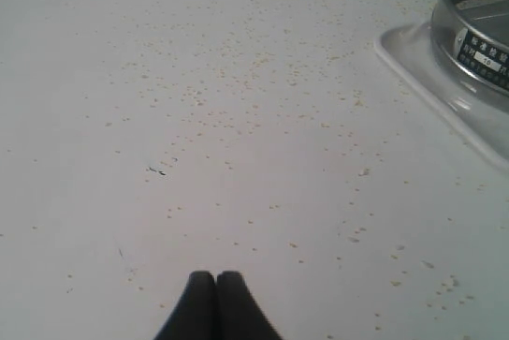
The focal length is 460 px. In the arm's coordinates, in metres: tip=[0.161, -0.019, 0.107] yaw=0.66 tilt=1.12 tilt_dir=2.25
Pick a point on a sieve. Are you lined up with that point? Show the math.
Sieve: at (476, 35)
Spot straight below the gripper: below the picture
Error right in the picture: about 0.179 m
Error up in the picture: about 0.234 m
Picture right, in the arm's axes = (cos(yaw), sin(yaw)) = (cos(0.66), sin(0.66)) = (0.790, 0.613)
Picture up, in the arm's axes = (-sin(yaw), cos(yaw)) = (-0.613, 0.790)
Move = error right * picture right + error up * picture up = 0.179 * (0.790, 0.613) + 0.234 * (-0.613, 0.790) = (-0.002, 0.295) m
New position = tip + move = (0.161, -0.019) + (-0.002, 0.295) = (0.159, 0.276) m
Distance to move = sqrt((-0.002)^2 + 0.295^2) = 0.295 m
Lined up (within 0.02 m)? 0.295 >= 0.02, so no
